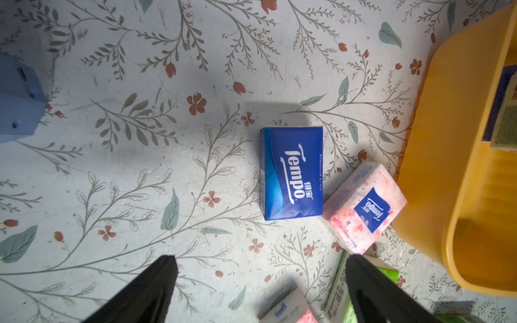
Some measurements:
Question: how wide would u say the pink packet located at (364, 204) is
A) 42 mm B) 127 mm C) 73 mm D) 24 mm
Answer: C) 73 mm

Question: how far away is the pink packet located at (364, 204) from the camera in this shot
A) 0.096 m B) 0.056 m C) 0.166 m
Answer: C) 0.166 m

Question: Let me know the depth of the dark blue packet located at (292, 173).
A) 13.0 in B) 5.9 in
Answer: B) 5.9 in

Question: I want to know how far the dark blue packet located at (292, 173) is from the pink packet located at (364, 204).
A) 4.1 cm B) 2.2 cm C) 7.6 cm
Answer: C) 7.6 cm

